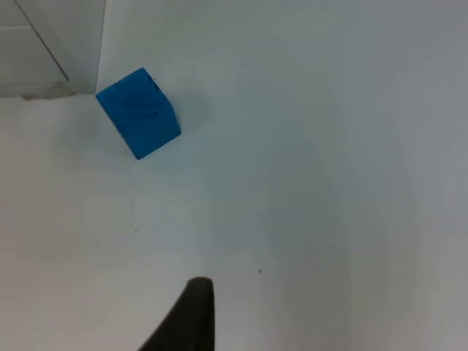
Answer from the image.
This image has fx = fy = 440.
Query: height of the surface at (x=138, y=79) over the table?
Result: It's 0.053 meters up.
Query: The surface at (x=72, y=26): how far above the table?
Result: It's 0.065 meters up.
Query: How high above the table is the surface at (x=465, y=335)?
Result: It's 0.000 meters up.
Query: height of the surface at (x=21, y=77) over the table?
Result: Its height is 0.032 meters.
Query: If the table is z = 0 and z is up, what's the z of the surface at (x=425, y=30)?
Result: It's 0.000 meters up.
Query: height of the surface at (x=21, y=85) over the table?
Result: Its height is 0.020 meters.
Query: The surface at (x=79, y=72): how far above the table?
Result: Its height is 0.034 meters.
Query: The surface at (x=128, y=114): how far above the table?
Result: It's 0.051 meters up.
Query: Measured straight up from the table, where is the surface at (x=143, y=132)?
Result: It's 0.038 meters up.
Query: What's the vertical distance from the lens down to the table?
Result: The camera is at 0.373 meters.
